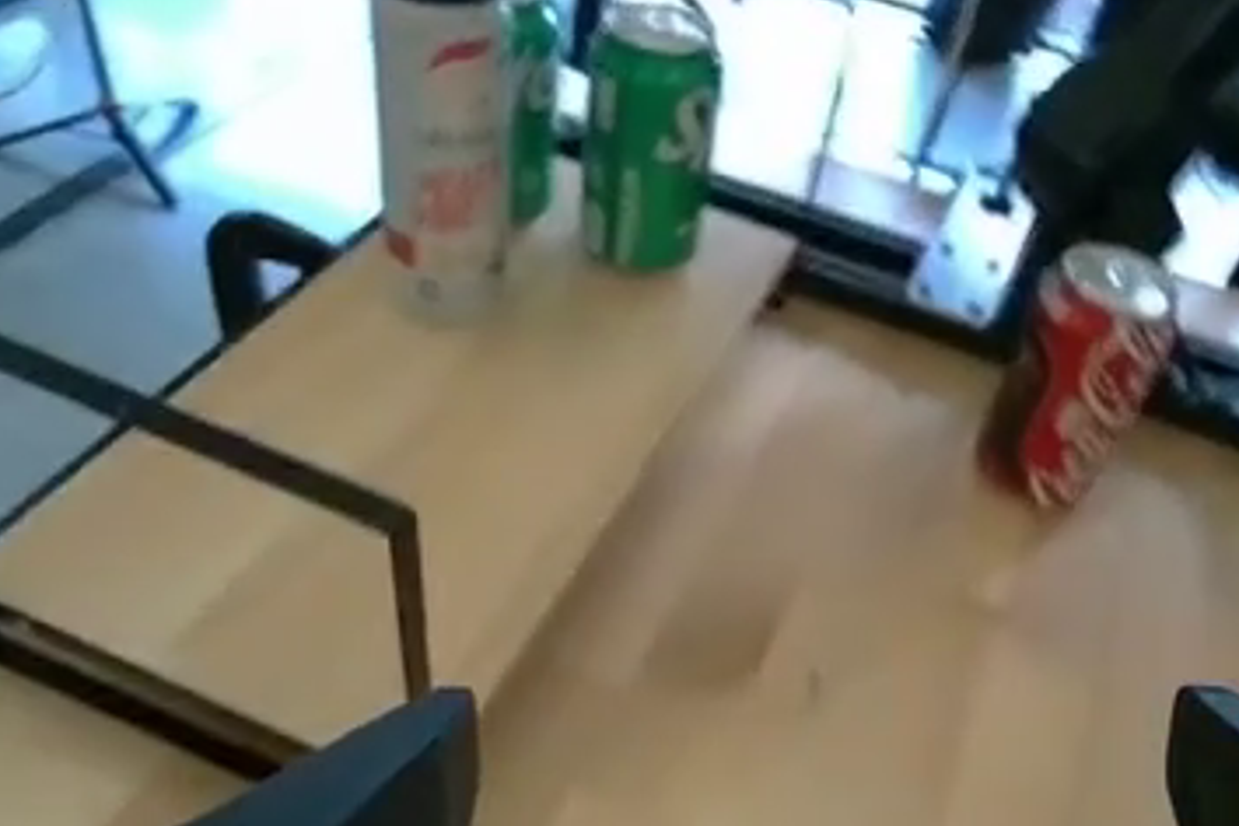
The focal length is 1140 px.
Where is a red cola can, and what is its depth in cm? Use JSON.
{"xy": [1083, 379], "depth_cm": 52.4}
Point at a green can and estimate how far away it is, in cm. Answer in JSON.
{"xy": [652, 71], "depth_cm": 51.5}
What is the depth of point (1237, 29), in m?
0.547
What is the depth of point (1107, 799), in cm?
47.0
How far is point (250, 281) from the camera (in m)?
0.619
